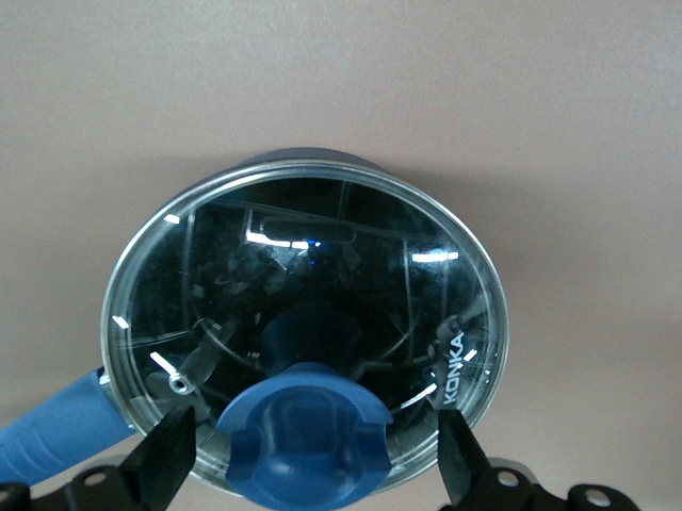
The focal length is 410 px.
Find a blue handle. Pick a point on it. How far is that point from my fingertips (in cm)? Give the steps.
Where the fingertips would meet: at (318, 416), depth ≈ 16.4 cm
Blue handle: at (53, 427), depth ≈ 18.8 cm
Forward = object depth - fingertip depth = 18.8 - 16.4 = 2.4 cm
Right of the fingertips ≈ -12.3 cm
Down from the fingertips ≈ 1.5 cm
Distance = sqrt(forward^2 + right^2 + down^2) = sqrt(2.4^2 + (-12.3)^2 + 1.5^2) = 12.6 cm
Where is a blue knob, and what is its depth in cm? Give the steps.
Pixel: (304, 427)
Edges: (230, 441), (385, 441)
Span in the image = 385 - 230 = 155 px
Physical span ≈ 5.2 cm
Depth = focal length * physical span / span in the image = 410 * 5.2 / 155 = 13.8 cm
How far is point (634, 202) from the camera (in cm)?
25.2
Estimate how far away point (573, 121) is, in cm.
23.1
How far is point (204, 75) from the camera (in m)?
0.211
